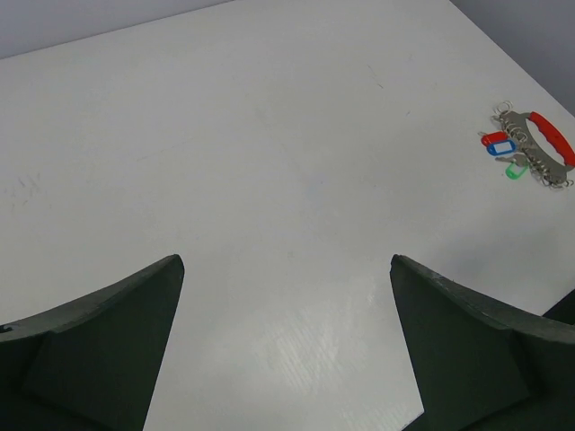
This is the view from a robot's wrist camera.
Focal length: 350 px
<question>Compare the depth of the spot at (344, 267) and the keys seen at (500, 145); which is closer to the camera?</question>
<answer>Should be the spot at (344, 267).</answer>
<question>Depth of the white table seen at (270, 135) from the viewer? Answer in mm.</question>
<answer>Approximately 516 mm.</answer>
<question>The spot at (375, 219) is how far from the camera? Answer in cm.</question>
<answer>47.9 cm or so.</answer>
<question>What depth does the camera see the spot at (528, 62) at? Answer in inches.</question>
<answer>27.2 in, roughly.</answer>
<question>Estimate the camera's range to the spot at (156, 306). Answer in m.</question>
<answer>The spot at (156, 306) sits about 0.120 m away.</answer>
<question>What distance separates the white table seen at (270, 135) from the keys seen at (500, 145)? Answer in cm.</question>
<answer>~37.1 cm</answer>
